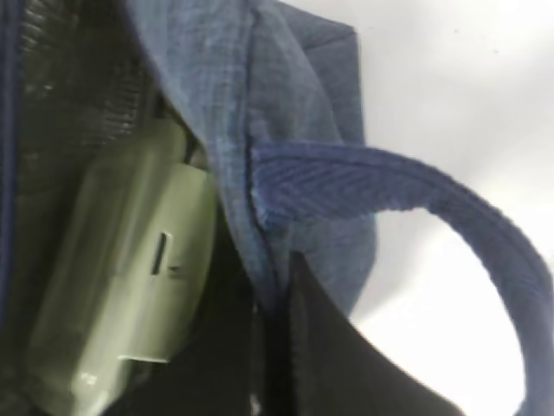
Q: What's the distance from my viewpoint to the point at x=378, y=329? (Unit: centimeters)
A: ~25.4 centimetres
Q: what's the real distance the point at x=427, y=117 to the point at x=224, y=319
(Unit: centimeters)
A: ~19.1 centimetres
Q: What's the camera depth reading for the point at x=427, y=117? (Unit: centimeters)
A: ~23.7 centimetres
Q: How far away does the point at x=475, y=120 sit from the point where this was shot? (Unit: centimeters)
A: ~22.7 centimetres
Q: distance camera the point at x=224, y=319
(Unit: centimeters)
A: ~8.4 centimetres
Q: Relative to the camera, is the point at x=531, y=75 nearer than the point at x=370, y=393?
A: nope
